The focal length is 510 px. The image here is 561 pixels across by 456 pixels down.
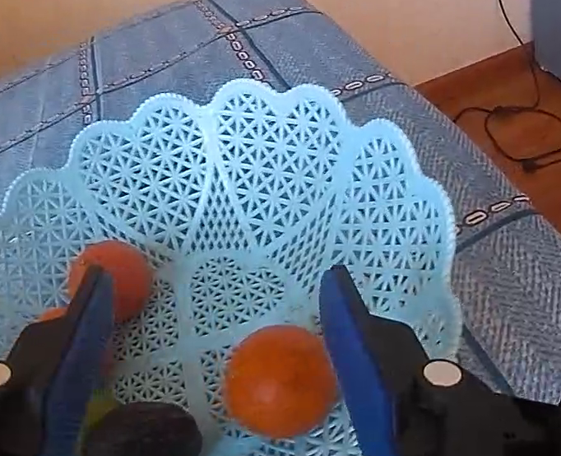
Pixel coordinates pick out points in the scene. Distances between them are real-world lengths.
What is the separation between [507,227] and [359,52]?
18.2 cm

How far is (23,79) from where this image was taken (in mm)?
454

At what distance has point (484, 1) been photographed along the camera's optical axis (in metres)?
1.245

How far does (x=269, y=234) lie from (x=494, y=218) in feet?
0.347

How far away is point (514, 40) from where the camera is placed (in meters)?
1.368

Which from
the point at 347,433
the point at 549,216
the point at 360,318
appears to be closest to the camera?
the point at 360,318

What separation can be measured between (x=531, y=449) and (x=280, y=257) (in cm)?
16.0

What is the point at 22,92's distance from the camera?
428 millimetres

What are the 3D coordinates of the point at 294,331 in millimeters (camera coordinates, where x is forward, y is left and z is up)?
(166, -5, -34)

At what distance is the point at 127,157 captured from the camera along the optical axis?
0.804 feet

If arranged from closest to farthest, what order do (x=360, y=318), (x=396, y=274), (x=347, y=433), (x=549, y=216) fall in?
(x=360, y=318) < (x=347, y=433) < (x=396, y=274) < (x=549, y=216)

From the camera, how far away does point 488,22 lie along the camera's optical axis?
1.297m

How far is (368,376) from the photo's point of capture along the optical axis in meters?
0.089

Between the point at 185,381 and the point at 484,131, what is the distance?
1300 mm

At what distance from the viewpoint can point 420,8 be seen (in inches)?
47.40

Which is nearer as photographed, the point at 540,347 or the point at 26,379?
the point at 26,379

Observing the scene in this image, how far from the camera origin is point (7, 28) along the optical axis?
923mm

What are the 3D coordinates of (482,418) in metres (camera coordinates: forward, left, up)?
(0.074, -0.033, -0.031)

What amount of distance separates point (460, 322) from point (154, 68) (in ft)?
1.090

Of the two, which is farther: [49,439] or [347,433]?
[347,433]

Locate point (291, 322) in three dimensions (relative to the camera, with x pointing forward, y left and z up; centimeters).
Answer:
(20.3, -0.5, -3.8)

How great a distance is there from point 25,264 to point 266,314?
0.398 feet
